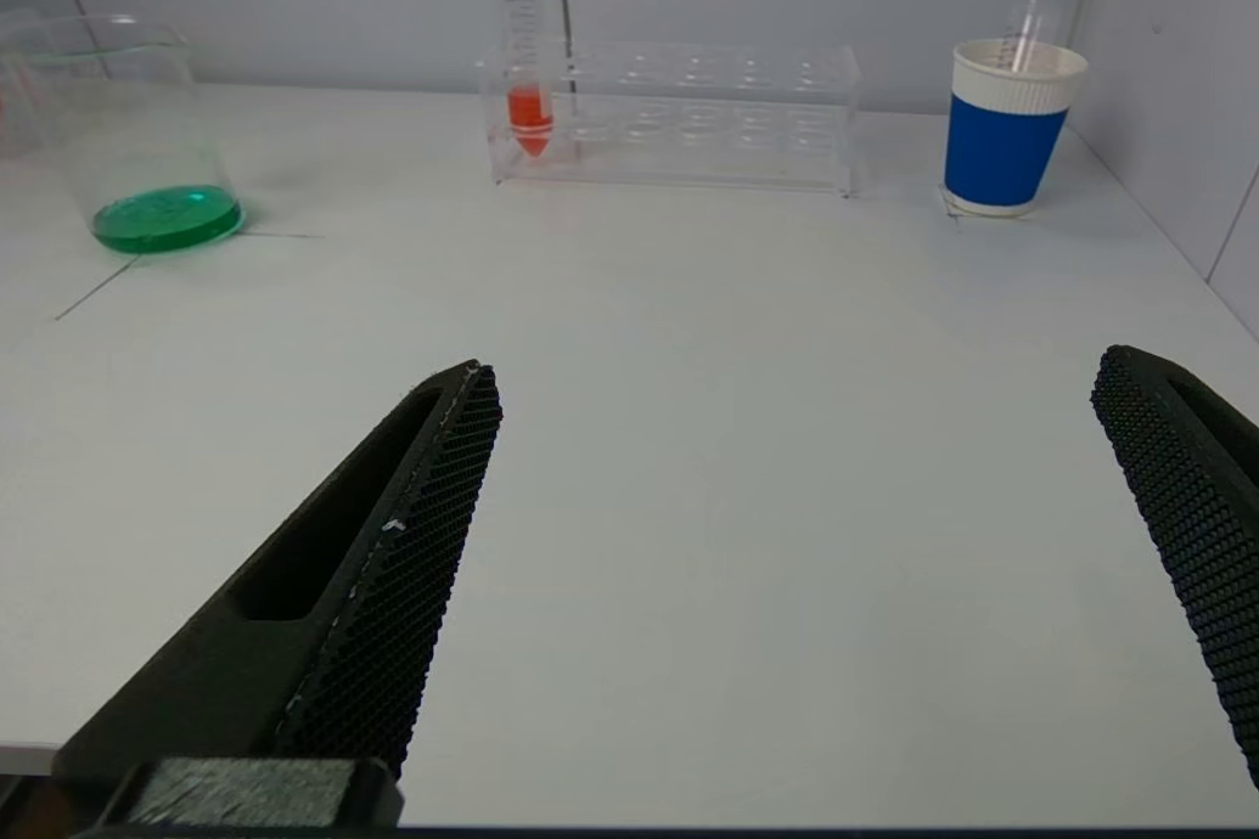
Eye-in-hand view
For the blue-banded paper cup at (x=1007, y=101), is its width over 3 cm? yep
